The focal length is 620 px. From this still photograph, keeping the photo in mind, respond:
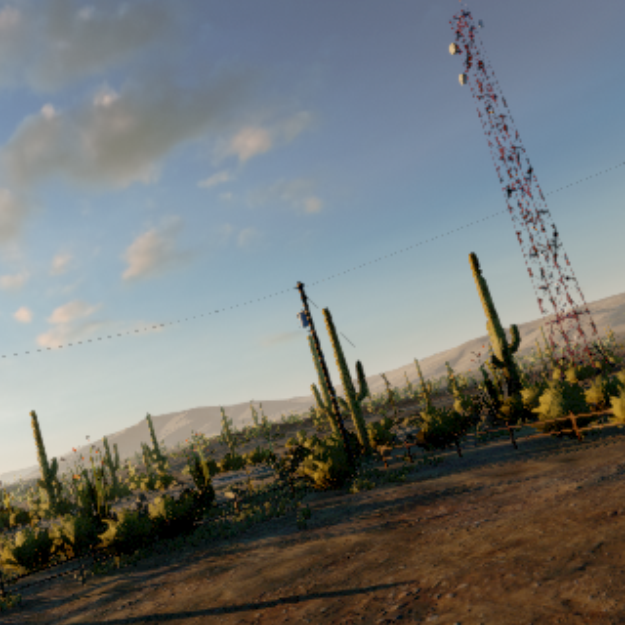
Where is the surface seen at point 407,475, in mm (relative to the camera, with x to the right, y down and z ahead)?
(3459, 6195, 23060)

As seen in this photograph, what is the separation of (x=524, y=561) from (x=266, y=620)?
3970mm

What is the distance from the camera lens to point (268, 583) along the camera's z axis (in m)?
11.8

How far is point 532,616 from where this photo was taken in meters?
6.86

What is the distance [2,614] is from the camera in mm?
15899

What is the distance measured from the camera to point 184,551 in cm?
1854

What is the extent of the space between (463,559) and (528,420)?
21313mm

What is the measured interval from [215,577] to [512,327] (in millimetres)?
25002

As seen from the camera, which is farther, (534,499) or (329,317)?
(329,317)

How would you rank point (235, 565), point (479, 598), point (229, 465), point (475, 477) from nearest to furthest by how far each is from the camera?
1. point (479, 598)
2. point (235, 565)
3. point (475, 477)
4. point (229, 465)

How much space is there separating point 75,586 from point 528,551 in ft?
44.6

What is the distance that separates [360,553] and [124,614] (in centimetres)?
498

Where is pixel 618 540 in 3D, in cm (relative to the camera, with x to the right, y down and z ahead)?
(418, 318, 863)

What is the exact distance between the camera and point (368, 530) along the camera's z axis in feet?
47.7

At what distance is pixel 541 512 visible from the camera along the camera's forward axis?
11.4 metres

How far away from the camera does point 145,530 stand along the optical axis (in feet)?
65.3

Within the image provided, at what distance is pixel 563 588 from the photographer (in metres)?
7.33

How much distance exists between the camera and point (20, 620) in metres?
14.4

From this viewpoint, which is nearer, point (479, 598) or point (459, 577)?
point (479, 598)

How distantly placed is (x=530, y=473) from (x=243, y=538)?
831 centimetres

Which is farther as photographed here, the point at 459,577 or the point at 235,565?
the point at 235,565

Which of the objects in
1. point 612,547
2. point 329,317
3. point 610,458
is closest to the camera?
point 612,547

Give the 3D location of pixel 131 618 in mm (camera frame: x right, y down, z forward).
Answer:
(-3537, 6029, 11803)
